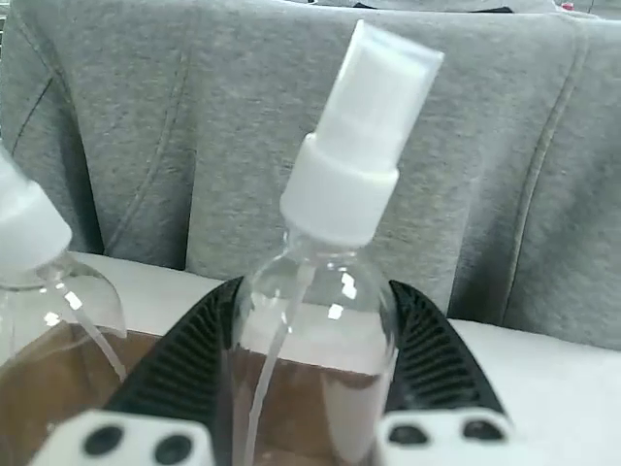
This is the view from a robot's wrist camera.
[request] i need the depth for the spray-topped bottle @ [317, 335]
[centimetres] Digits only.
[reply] 10.8
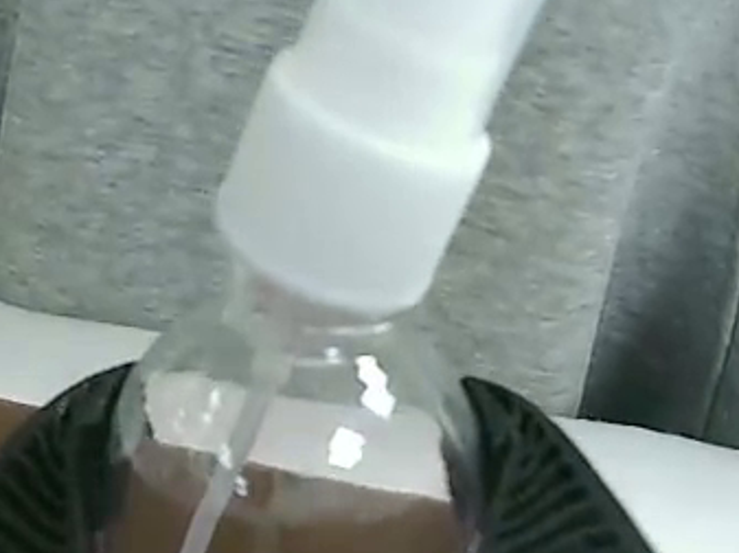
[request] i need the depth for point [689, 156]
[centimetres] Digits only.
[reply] 27.6
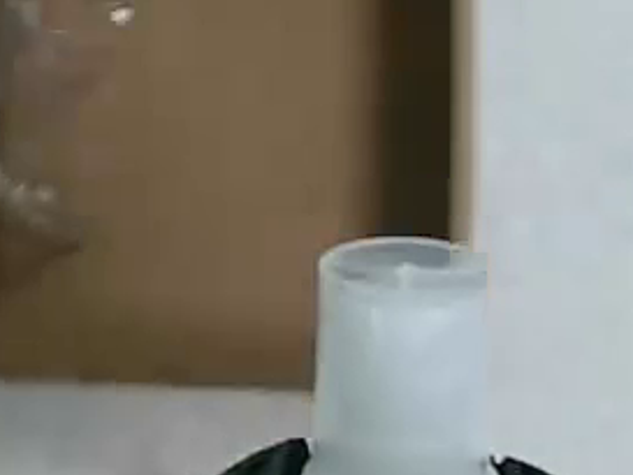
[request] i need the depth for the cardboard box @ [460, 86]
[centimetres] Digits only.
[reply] 28.4
